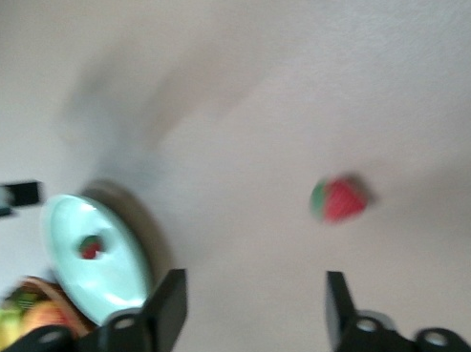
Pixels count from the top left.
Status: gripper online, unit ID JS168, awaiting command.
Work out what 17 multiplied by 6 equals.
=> 17 multiplied by 6 equals 102.
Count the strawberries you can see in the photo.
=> There are two strawberries.
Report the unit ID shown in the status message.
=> The unit ID is JS168.
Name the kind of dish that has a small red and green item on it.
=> A pale turquoise plate
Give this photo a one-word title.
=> Strawberries
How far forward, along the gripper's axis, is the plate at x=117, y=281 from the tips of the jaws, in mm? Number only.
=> 333
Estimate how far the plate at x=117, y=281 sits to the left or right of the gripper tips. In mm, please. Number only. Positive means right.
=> -215
